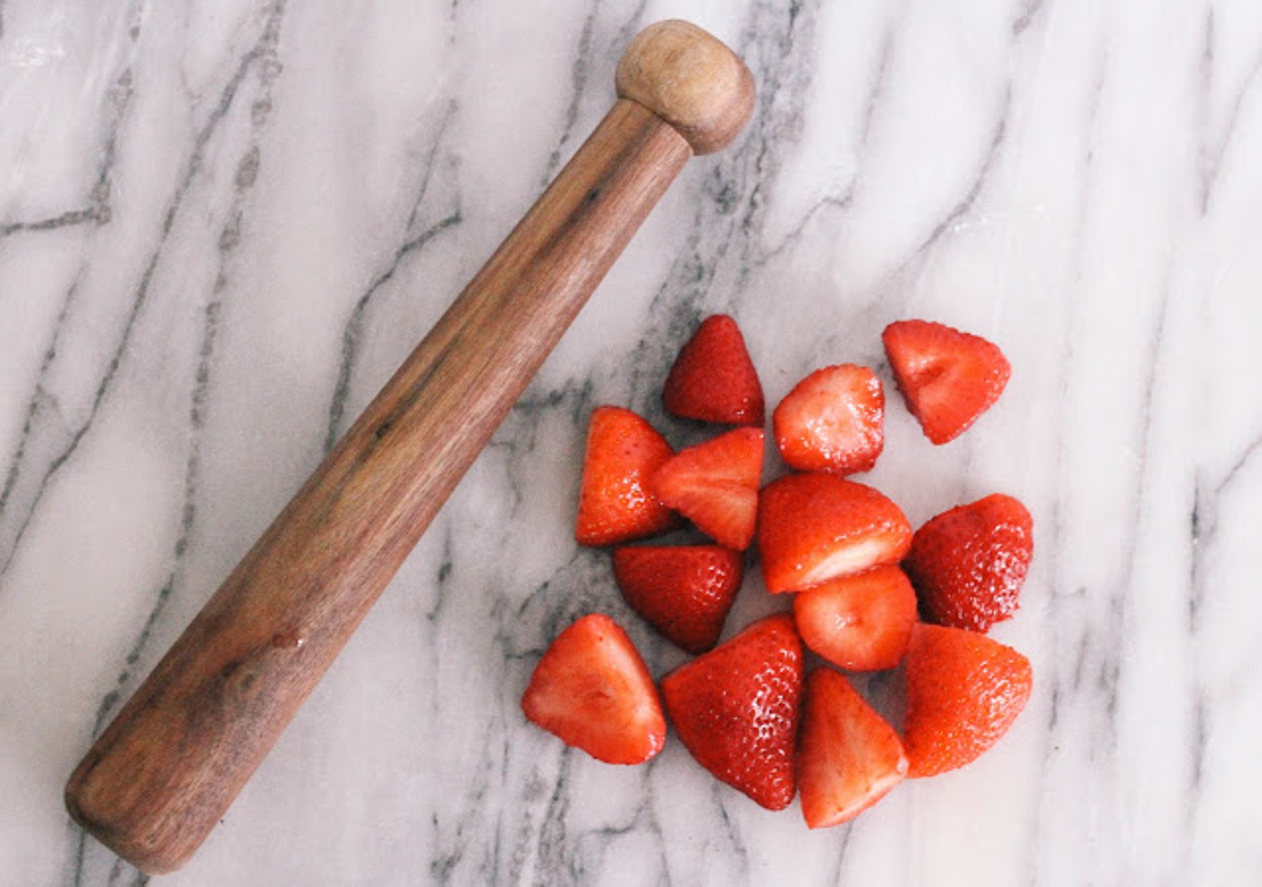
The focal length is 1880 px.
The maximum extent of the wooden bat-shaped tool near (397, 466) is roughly 20.6 cm.
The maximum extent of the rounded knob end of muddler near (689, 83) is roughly 3.1 cm.
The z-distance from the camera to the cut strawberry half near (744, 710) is 41.3 cm.
